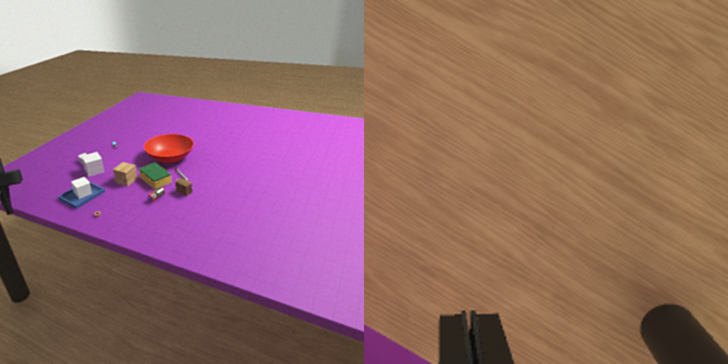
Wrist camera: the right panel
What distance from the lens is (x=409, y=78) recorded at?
0.809 m

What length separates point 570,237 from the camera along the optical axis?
892mm

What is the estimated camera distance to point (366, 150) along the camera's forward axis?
32.34 inches

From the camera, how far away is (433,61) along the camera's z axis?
810 mm

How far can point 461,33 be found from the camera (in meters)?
0.808

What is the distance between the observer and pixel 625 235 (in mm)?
903
